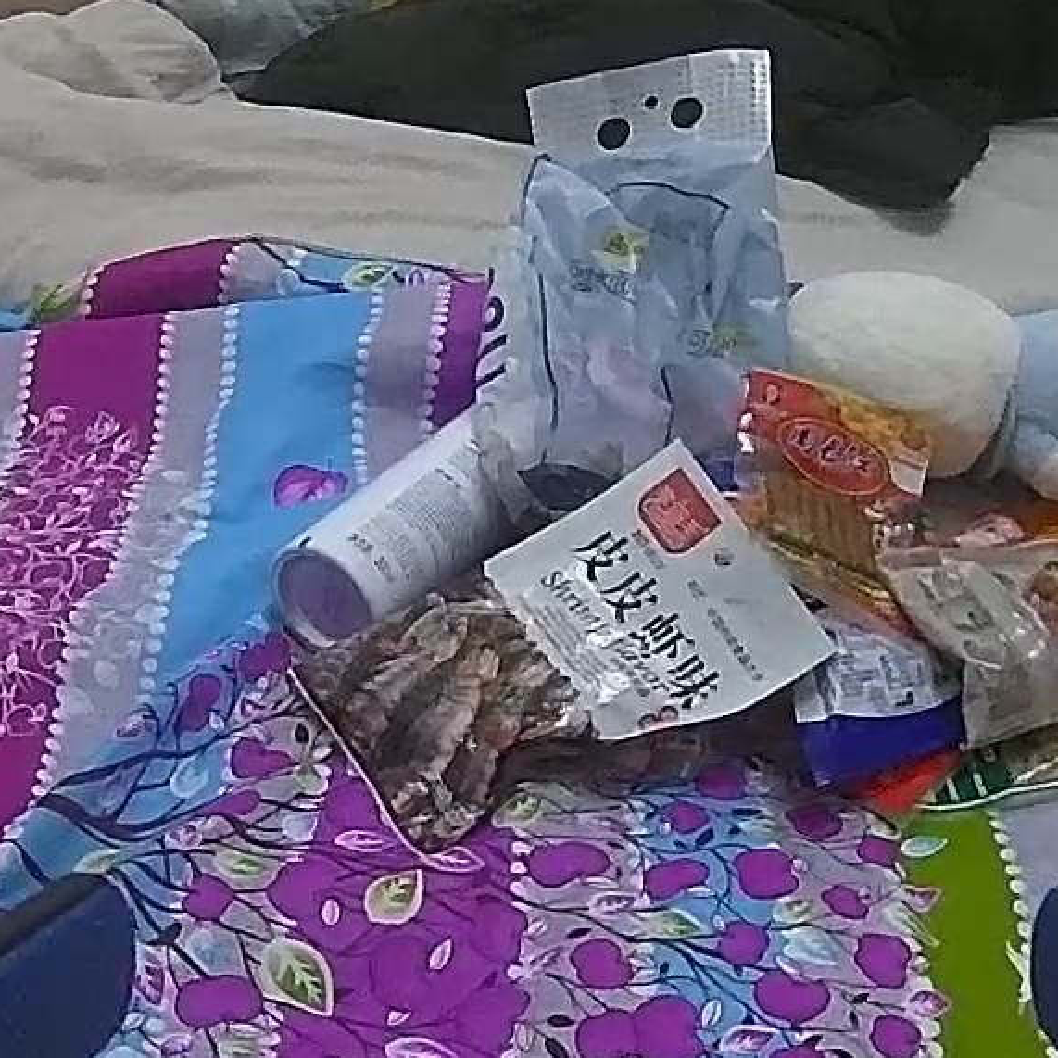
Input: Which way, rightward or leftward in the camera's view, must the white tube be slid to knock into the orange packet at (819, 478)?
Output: Rightward.
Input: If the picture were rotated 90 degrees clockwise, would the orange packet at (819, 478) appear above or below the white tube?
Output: Below.
